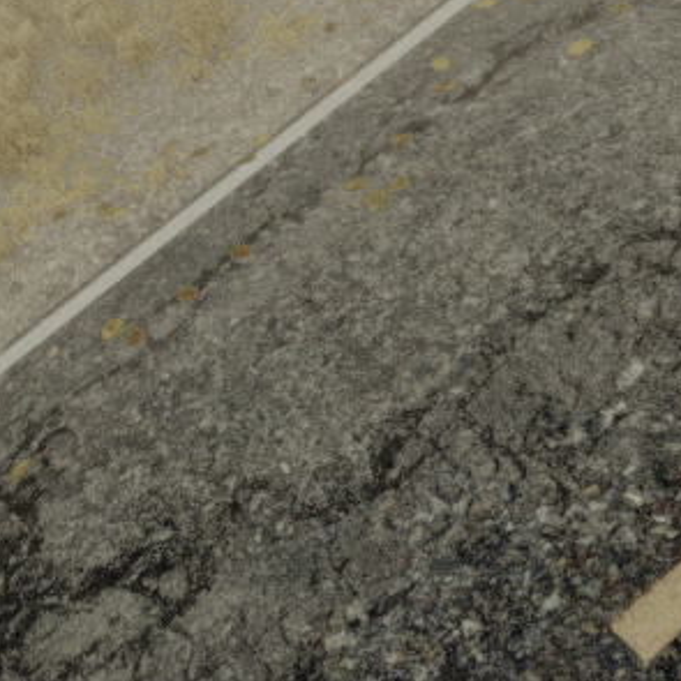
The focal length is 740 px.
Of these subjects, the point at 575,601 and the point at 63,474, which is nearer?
the point at 575,601

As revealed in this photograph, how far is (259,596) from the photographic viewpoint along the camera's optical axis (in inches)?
135

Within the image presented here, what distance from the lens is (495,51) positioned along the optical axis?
5118 mm

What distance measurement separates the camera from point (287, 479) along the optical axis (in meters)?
3.74

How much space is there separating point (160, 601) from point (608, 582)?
2028 millimetres

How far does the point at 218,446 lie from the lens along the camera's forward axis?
3.95 metres

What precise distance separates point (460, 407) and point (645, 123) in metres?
2.02

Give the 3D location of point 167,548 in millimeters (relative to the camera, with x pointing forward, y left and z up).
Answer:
(3687, 905, -1071)

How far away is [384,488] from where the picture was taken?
359 cm

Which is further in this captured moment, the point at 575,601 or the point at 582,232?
the point at 582,232

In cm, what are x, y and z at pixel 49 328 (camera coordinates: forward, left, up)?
(484, 200, 8)

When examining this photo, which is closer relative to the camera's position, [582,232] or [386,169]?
[582,232]

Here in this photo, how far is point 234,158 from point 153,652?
11.4 feet

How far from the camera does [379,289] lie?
168 inches

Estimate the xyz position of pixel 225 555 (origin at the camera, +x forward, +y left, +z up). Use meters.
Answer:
(3.59, 0.59, -1.07)

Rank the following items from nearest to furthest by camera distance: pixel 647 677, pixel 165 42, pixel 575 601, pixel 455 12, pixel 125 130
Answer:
1. pixel 647 677
2. pixel 575 601
3. pixel 455 12
4. pixel 125 130
5. pixel 165 42

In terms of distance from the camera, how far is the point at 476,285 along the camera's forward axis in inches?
162

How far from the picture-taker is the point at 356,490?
142 inches

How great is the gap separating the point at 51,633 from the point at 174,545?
77 cm

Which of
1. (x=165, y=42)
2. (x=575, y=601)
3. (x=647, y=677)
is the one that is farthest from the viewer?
(x=165, y=42)

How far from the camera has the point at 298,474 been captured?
3.74 m

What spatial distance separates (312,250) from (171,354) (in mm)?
1073

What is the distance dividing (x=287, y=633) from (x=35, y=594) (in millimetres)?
1431
